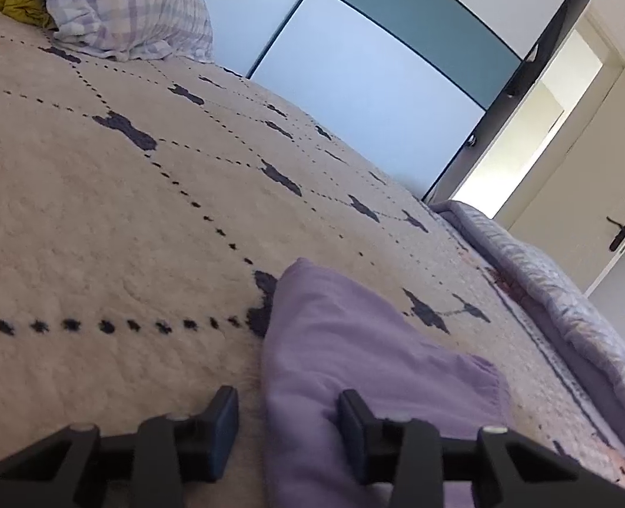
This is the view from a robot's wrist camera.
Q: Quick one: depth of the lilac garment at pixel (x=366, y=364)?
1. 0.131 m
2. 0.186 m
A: 2. 0.186 m
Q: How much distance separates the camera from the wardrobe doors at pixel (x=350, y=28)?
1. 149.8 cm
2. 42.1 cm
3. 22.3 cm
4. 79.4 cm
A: 1. 149.8 cm
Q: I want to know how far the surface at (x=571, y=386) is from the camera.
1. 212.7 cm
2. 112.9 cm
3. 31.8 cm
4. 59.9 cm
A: 4. 59.9 cm
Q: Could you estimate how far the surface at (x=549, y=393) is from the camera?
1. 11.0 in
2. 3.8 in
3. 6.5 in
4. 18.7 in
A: 4. 18.7 in
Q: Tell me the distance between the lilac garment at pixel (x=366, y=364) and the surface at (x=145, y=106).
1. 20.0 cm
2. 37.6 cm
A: 2. 37.6 cm
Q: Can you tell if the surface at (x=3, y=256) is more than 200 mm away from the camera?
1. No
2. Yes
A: 1. No
